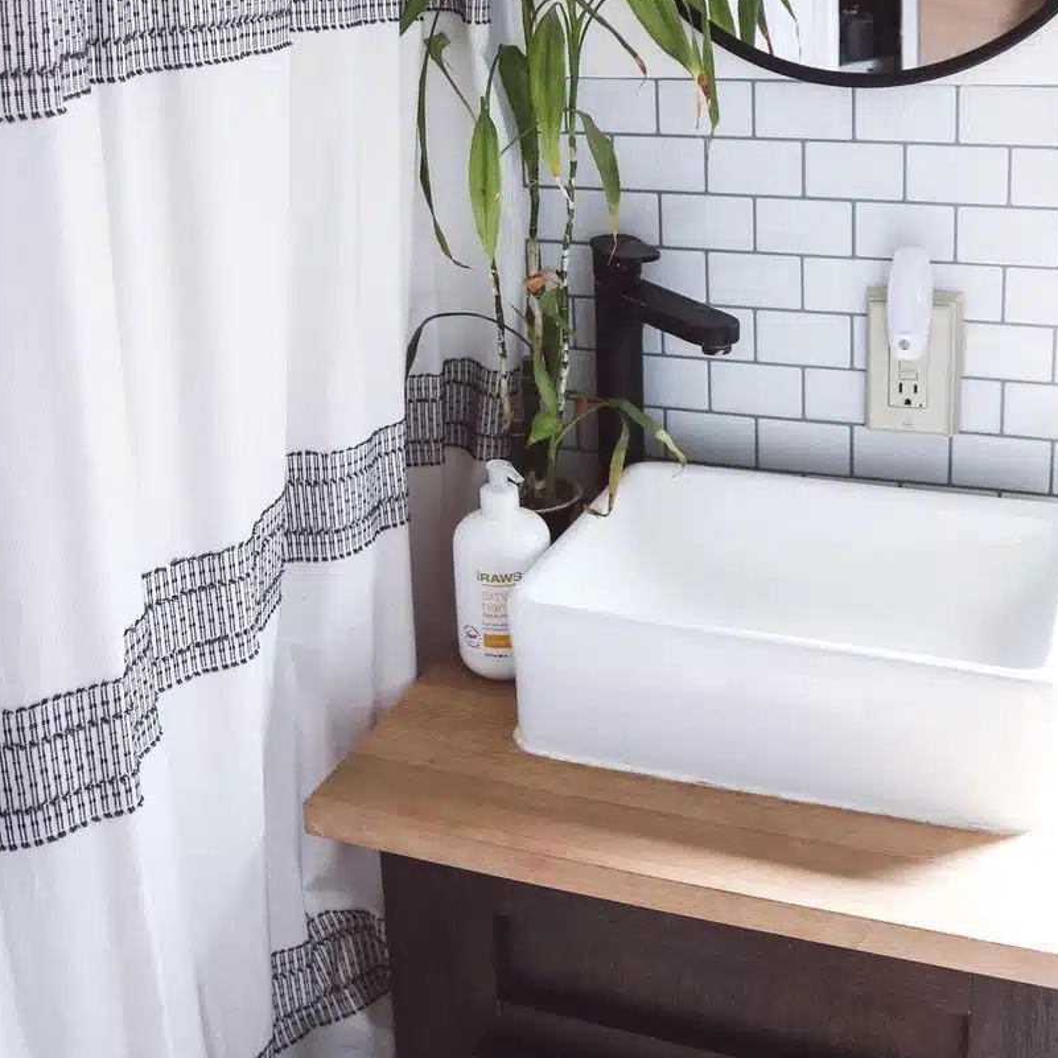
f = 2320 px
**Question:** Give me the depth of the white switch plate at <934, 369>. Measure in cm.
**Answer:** Roughly 181.6 centimetres.

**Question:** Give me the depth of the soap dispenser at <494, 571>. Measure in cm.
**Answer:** Roughly 173.6 centimetres.

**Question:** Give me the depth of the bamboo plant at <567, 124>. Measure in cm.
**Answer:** Roughly 186.9 centimetres.

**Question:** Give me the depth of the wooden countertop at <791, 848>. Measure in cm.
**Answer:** Roughly 154.6 centimetres.

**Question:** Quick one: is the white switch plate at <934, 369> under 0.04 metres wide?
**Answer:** No

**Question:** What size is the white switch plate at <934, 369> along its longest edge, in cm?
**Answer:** 10.9 centimetres.

